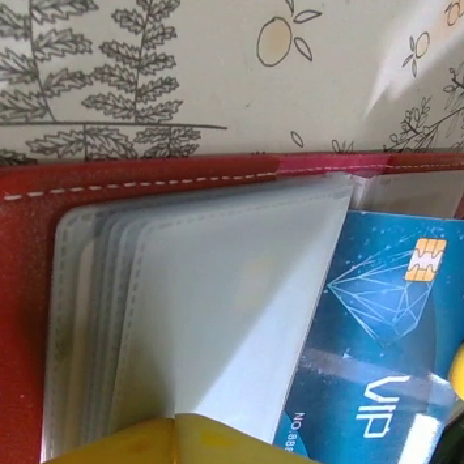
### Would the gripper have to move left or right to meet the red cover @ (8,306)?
Left

